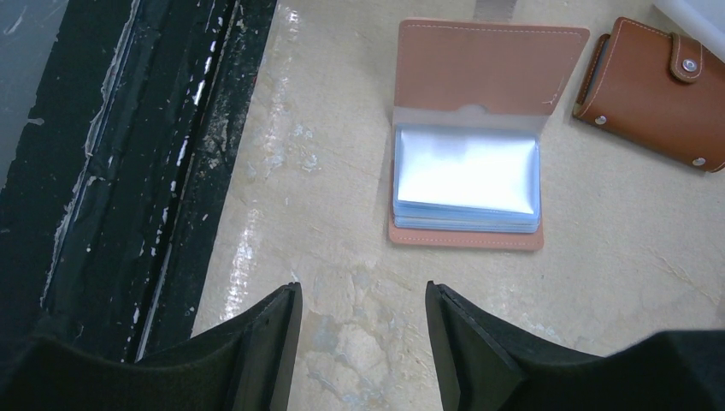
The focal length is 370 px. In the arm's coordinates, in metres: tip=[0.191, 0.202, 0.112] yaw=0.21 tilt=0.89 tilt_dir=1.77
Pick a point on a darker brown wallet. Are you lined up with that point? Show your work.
Darker brown wallet: at (651, 98)
Spot straight below the gripper: (362, 288)
Error right in the image: about 0.197 m
Error up in the image: about 0.124 m
Image right, in the arm's axes = (cos(yaw), sin(yaw)) = (cos(0.21), sin(0.21)) = (0.978, 0.208)
Image up, in the arm's axes = (-sin(yaw), cos(yaw)) = (-0.208, 0.978)
Move = error right * image right + error up * image up = 0.197 * (0.978, 0.208) + 0.124 * (-0.208, 0.978) = (0.167, 0.162) m
Target = tip + move = (0.191, 0.202) + (0.167, 0.162) = (0.358, 0.364) m
Distance to move = sqrt(0.167^2 + 0.162^2) = 0.233 m
Lined up (within 0.02 m)? 0.233 >= 0.02, so no
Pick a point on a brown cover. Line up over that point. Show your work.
Brown cover: at (494, 66)
Spot straight below the gripper: (362, 288)
Error right in the image: about 0.087 m
Error up in the image: about 0.142 m
Image right, in the arm's axes = (cos(yaw), sin(yaw)) = (cos(0.21), sin(0.21)) = (0.978, 0.208)
Image up, in the arm's axes = (-sin(yaw), cos(yaw)) = (-0.208, 0.978)
Move = error right * image right + error up * image up = 0.087 * (0.978, 0.208) + 0.142 * (-0.208, 0.978) = (0.056, 0.157) m
Target = tip + move = (0.191, 0.202) + (0.056, 0.157) = (0.247, 0.359) m
Distance to move = sqrt(0.056^2 + 0.157^2) = 0.167 m
Lined up before the move (within 0.02 m)? 0.167 >= 0.02, so no
